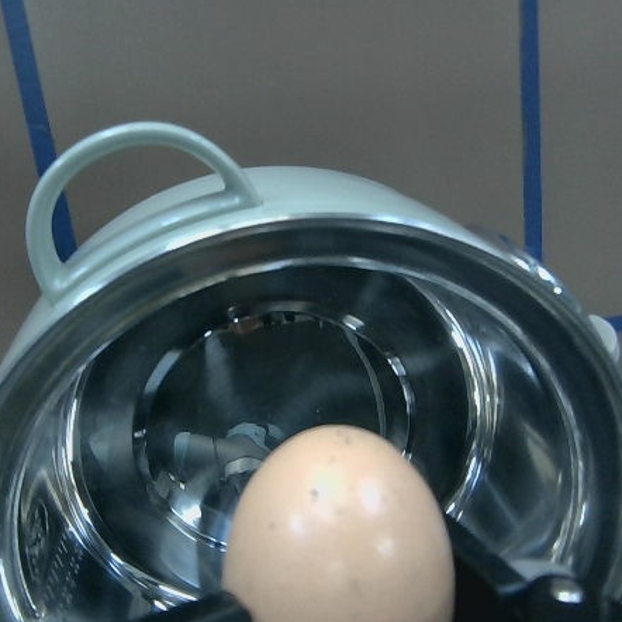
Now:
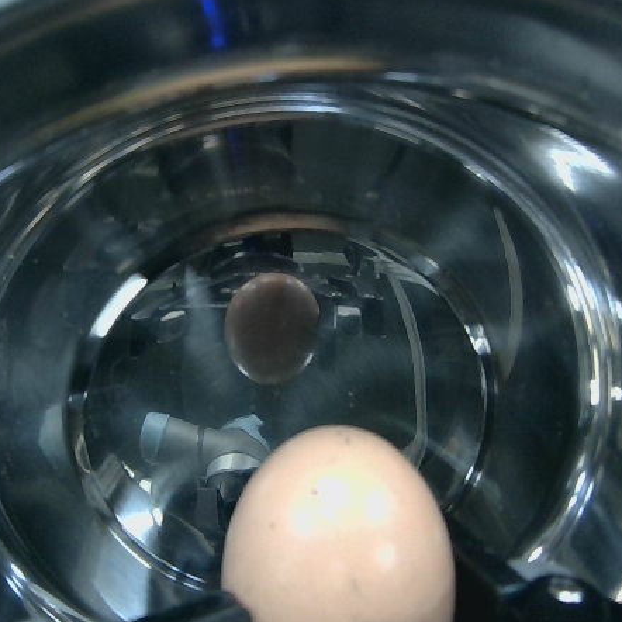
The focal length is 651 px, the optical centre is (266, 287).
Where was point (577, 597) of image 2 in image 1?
on the gripper
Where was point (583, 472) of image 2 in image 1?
[474, 454]
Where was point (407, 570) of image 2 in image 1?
moved
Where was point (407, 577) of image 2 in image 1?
moved
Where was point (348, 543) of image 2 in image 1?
moved
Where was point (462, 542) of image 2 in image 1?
on the gripper
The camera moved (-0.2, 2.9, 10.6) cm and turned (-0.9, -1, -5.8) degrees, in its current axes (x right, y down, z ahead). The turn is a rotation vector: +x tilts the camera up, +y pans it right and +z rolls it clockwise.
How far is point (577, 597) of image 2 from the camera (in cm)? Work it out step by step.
In image 1: it moves with the camera, so can't triangulate
Depth ~ 10.4 cm
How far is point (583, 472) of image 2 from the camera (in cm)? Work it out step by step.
In image 1: (474, 454)
Lens distortion: small
Corrected for the turn = (474, 454) rotated by (0.9, 1, 5.8) degrees = (468, 465)
Shift in x = 468 - 583 = -115 px
Pixels from centre = 468 - 266 = 202 px
Depth = (focal length * move right - pixels from centre * move ahead) / shift = (651 * (-0.2) - 202 * 10.6) / (-115) = (-130.2 - 2141.2) / (-115) = -2271.4 / (-115) = 19.8 cm
